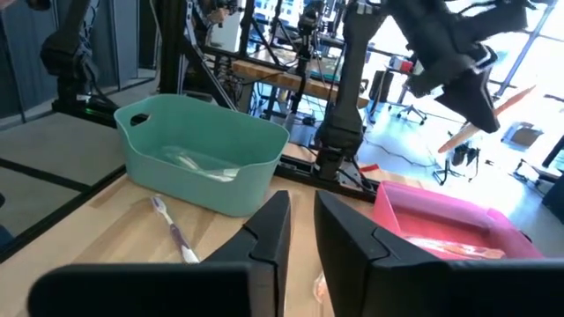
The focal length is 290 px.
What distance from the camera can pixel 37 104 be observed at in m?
2.25

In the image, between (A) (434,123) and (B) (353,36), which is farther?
(A) (434,123)

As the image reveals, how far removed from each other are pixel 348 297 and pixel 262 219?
3.0 centimetres

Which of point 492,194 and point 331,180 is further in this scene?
point 492,194

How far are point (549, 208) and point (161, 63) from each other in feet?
12.40

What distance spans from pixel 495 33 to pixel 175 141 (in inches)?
21.90

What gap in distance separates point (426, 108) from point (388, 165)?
2139mm

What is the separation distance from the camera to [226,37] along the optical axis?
5.605 ft

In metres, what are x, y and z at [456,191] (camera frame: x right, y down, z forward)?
(1.713, 0.346, 2.756)

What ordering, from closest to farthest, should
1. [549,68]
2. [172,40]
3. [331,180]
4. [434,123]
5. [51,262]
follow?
[51,262] < [172,40] < [331,180] < [549,68] < [434,123]

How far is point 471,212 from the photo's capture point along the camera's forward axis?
1.946 ft

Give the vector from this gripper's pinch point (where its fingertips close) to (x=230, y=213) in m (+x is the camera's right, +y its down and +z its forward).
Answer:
(-0.093, 0.077, 0.363)

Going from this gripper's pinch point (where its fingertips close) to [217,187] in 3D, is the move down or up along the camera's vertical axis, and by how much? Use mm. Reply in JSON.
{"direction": "down", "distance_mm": 30}

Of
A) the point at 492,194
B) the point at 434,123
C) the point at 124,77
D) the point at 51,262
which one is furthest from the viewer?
the point at 434,123

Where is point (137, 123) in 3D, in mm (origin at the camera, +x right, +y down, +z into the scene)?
(-261, -59, 523)

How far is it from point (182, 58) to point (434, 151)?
3805mm

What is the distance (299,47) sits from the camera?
5.414 feet

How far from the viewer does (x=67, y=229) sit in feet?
1.25

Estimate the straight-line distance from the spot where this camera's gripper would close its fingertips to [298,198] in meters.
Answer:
0.47

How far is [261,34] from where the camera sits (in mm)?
1717

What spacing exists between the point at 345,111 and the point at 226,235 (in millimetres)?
325

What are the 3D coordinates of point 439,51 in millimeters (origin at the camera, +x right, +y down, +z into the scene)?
(185, -121, 330)

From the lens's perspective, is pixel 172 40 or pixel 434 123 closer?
pixel 172 40

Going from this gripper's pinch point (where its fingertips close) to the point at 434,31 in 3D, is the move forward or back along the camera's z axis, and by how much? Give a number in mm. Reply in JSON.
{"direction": "forward", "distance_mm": 221}

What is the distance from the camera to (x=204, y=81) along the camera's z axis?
573 mm

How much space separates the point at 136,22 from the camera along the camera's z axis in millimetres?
3184

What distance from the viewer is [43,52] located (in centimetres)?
58.2
